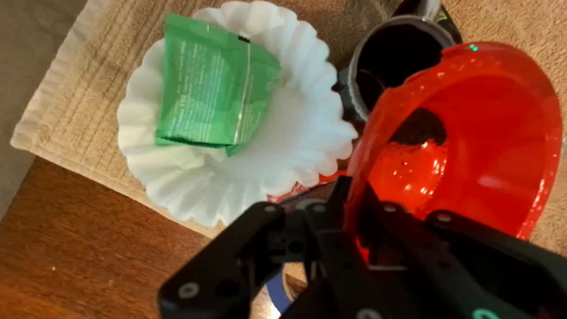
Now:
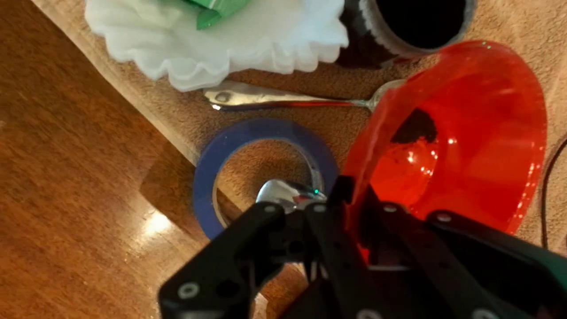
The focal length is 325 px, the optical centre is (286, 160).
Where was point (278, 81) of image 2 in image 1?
hidden
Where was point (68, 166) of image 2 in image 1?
hidden
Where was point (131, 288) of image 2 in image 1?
out of view
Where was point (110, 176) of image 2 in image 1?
hidden
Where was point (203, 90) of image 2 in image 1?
hidden
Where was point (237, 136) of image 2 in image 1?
hidden
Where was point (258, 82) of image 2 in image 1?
hidden
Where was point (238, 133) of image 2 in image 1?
hidden
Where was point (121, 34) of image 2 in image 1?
[177, 198]
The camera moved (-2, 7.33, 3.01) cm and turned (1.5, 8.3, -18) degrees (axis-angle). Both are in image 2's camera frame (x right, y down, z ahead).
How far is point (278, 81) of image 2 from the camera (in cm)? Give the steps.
Same point in image 1: hidden, so can't triangulate
Depth ≈ 25.3 cm
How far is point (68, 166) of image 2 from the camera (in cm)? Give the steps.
Same point in image 1: hidden, so can't triangulate
Depth ≈ 22.0 cm
